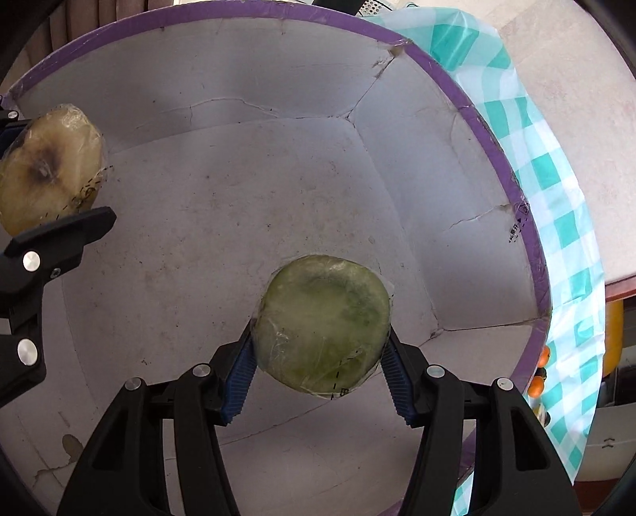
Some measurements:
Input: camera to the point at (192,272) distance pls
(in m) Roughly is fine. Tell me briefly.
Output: From where the picture was taken, the point at (192,272) is about 0.15m away.
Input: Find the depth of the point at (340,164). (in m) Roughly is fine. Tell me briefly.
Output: In this image, the depth of the point at (340,164) is roughly 0.21m.
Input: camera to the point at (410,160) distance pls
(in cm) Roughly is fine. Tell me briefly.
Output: From where the picture was taken, the point at (410,160) is about 19cm away.
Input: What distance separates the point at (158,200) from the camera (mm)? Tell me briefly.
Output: The range from the camera to the point at (158,200) is 147mm.
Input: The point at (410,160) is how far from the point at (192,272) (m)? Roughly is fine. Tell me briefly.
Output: The distance separating the point at (192,272) and the point at (410,160) is roughly 0.20m.
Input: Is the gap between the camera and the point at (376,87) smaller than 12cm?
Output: no
